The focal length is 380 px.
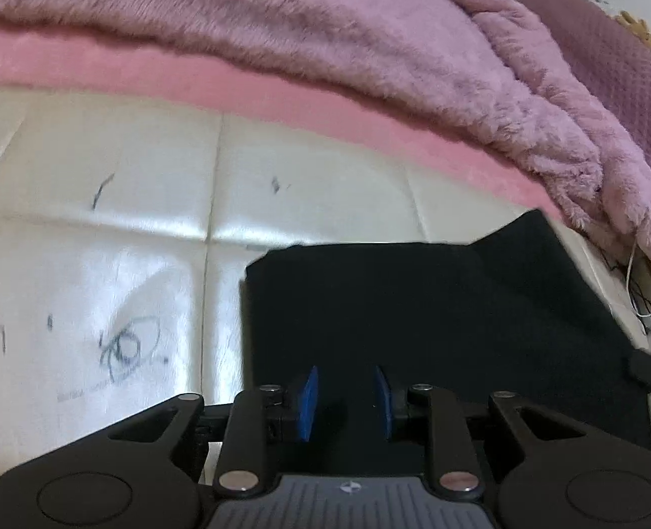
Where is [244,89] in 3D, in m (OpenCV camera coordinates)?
(-0.087, -0.186, 0.358)

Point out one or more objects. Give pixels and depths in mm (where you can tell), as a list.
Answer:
- pink sheet (197,78): 338 mm
- black pants (424,319)
- fluffy pink blanket (297,32): 357 mm

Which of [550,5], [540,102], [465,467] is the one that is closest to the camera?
[465,467]

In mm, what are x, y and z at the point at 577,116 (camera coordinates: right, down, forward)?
(501, -310, 585)

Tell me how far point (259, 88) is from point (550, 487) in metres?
0.408

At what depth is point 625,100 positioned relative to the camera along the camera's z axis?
1115 millimetres

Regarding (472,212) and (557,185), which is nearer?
(472,212)

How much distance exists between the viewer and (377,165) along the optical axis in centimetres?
38.8

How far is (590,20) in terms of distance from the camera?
49.69 inches

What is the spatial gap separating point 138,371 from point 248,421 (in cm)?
14.5

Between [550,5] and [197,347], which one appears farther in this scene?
[550,5]

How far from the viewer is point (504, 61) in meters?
0.847

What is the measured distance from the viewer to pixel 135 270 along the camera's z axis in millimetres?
223

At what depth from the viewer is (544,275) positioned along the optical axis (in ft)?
0.739

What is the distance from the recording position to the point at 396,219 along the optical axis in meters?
0.352

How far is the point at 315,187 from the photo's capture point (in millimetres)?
328

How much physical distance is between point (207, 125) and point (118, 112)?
0.088m

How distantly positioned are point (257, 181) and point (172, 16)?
21.4cm
